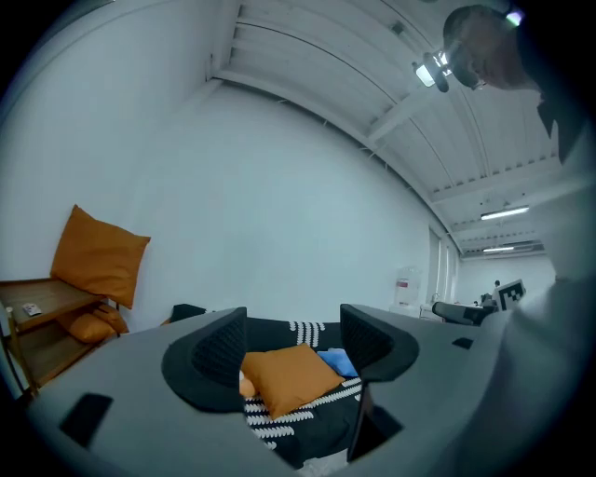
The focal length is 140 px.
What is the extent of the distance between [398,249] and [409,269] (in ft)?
1.03

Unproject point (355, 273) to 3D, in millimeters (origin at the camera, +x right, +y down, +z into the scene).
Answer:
(563, 321, 1245)

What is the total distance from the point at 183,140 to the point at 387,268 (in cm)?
234.5

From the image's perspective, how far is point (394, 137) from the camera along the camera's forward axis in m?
1.33

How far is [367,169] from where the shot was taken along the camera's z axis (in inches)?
60.96

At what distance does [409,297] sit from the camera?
1282 millimetres

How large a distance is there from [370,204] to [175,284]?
1.89 meters

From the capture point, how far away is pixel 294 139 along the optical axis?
118.4 cm

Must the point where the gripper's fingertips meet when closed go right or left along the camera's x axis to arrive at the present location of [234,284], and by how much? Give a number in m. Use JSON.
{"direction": "left", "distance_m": 0.405}

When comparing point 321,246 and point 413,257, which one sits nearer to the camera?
point 321,246

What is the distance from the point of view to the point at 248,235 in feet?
3.04

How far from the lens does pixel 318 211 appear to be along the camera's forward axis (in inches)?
46.21

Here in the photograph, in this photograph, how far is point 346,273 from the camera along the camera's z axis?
1207 mm

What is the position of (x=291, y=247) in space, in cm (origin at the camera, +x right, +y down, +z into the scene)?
(-3.3, 5.9, 103.6)

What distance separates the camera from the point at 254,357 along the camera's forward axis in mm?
591

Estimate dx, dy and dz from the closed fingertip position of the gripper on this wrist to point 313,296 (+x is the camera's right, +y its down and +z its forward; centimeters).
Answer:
(13.3, 39.7, 94.2)

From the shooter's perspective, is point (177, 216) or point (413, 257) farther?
point (413, 257)

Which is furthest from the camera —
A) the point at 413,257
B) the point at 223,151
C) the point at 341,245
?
the point at 413,257

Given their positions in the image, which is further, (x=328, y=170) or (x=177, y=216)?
(x=328, y=170)

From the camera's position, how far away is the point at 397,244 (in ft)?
5.20

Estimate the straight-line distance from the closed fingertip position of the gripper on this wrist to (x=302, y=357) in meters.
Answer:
0.88

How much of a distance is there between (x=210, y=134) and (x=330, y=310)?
1762 millimetres

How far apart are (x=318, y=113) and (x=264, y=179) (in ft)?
3.34

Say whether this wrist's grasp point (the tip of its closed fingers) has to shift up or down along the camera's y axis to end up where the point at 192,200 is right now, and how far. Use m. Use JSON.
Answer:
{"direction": "up", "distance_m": 0.313}

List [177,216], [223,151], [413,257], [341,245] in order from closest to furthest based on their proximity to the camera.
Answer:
[177,216] < [223,151] < [341,245] < [413,257]

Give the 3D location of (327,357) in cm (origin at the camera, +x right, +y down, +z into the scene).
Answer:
(20.3, 75.2, 73.1)

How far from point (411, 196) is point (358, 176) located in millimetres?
1378
